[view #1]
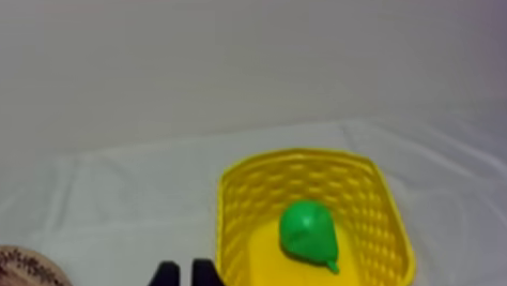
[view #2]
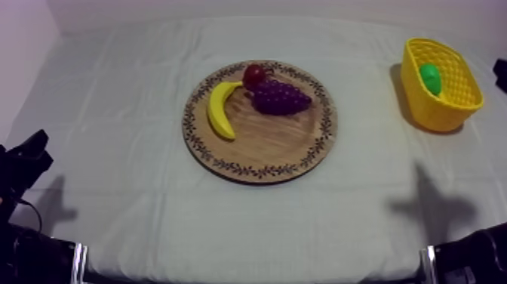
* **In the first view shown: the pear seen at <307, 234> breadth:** 6.3 centimetres
